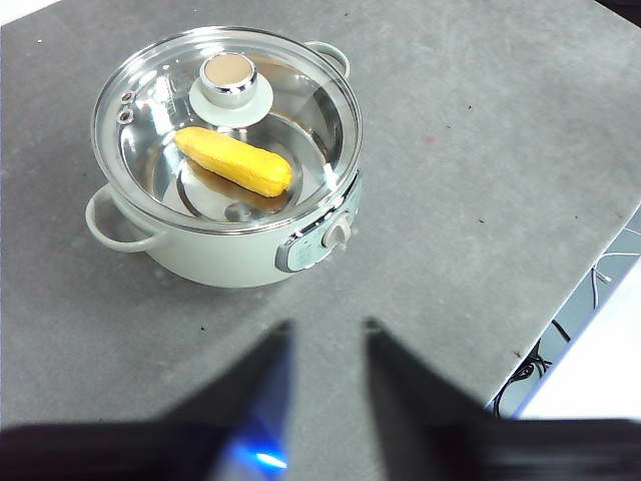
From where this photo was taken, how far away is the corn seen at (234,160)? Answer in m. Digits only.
0.456
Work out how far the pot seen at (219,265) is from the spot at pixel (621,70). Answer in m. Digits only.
0.679
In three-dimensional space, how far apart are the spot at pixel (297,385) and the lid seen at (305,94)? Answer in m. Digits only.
0.300
